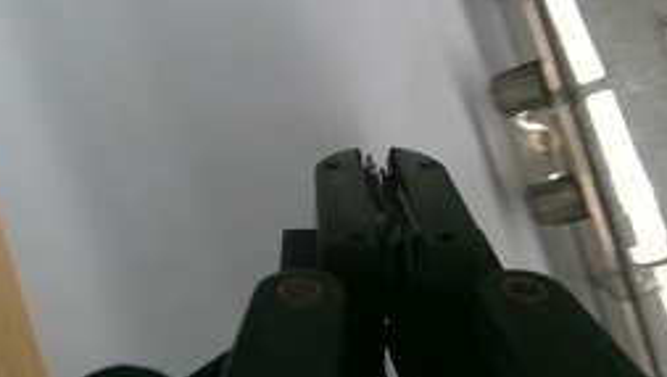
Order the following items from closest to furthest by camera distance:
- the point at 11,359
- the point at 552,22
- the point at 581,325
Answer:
the point at 581,325 < the point at 552,22 < the point at 11,359

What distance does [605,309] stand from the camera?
139mm

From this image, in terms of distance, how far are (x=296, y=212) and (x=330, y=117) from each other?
0.03 m

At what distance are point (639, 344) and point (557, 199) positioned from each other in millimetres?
47

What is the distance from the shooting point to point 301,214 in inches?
5.71

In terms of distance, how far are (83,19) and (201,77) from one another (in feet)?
0.12

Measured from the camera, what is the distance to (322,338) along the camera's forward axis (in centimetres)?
6.2

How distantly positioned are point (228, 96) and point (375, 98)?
3.7 centimetres

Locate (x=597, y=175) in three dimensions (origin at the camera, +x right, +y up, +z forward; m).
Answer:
(0.063, 0.003, 0.137)

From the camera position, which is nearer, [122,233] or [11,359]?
[122,233]

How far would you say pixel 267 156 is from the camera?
0.14m

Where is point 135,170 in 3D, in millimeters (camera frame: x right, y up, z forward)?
(-52, 5, 149)

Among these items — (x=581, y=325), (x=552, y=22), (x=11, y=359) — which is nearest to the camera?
(x=581, y=325)

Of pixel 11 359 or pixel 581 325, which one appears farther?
pixel 11 359

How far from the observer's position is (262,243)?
0.15 m

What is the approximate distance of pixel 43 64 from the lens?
150mm

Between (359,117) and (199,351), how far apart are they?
0.243 feet

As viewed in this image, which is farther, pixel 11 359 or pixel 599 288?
pixel 11 359

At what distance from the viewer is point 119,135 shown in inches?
5.87

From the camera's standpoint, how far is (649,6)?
0.433 ft

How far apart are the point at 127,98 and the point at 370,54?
0.210 feet

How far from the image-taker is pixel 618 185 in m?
0.14

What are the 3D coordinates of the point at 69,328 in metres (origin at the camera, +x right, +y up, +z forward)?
(-0.071, -0.038, 0.155)
